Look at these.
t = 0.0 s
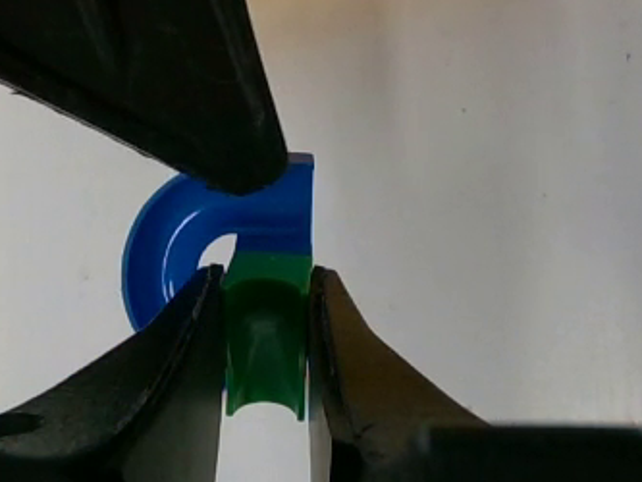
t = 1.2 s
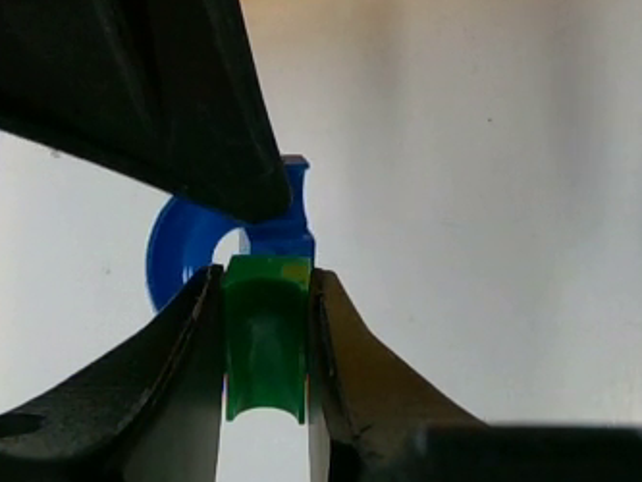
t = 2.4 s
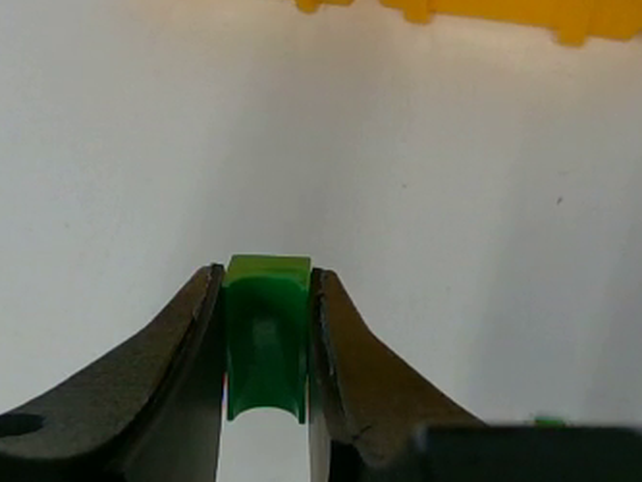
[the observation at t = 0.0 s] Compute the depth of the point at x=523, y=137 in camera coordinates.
Its depth is about 37.5cm.

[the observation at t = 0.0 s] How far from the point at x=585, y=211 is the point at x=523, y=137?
Close to 4.7cm.

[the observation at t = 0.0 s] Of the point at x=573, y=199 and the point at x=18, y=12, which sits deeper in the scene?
The point at x=573, y=199 is farther.

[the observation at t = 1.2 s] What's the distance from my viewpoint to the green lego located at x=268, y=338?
Looks like 10.6cm.

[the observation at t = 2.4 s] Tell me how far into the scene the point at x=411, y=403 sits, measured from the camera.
Its depth is about 8.4cm.

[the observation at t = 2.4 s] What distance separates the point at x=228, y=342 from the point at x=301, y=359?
Around 1.2cm.

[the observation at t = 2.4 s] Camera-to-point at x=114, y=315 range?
That's 43.0cm.

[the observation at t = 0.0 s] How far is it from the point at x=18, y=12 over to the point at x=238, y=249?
I'd say 6.3cm.

